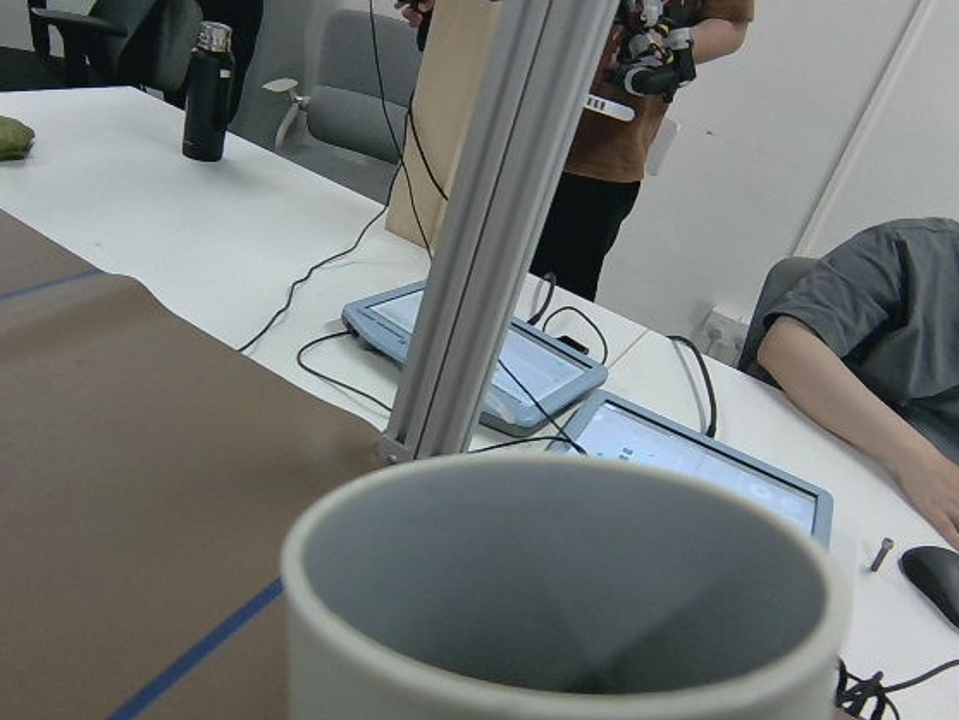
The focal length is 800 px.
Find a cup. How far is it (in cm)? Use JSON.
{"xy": [524, 605], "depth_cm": 17.3}
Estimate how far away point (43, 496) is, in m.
0.525
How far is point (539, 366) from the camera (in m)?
1.007
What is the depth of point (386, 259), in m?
1.244
